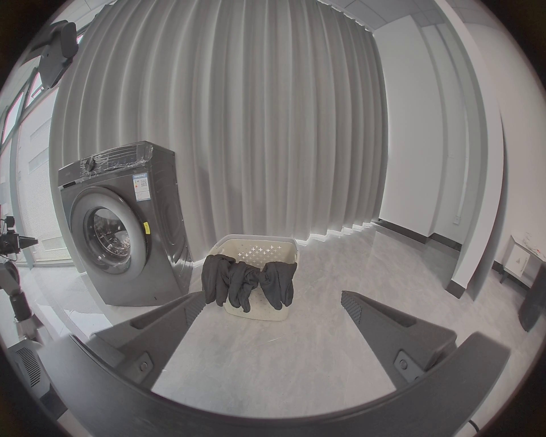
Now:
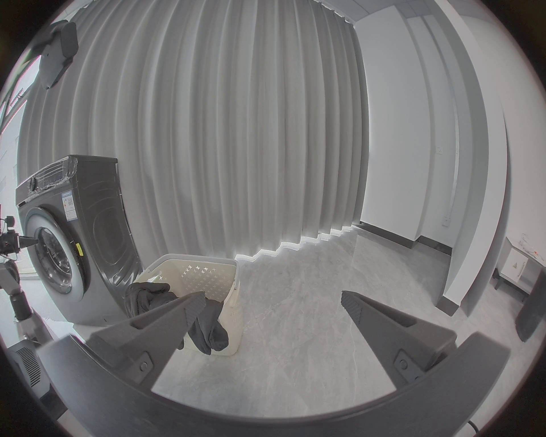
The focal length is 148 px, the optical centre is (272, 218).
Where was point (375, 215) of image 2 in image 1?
[392, 213]
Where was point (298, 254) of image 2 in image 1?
[325, 244]
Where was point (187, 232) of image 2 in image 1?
[232, 221]
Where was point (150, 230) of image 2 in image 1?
[199, 218]
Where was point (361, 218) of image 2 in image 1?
[379, 216]
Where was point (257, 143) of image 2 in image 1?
[296, 146]
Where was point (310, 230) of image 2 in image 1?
[335, 224]
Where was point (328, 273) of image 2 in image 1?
[353, 260]
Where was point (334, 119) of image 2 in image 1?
[358, 126]
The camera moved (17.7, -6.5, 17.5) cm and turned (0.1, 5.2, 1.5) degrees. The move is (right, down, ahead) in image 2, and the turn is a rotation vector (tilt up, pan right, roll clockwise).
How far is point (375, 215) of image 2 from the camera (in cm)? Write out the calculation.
In image 1: (392, 213)
Lens distortion: too large to triangulate
Depth ≈ 157.5 cm
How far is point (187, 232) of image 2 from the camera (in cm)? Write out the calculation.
In image 1: (232, 221)
Lens distortion: too large to triangulate
Depth ≈ 94.3 cm
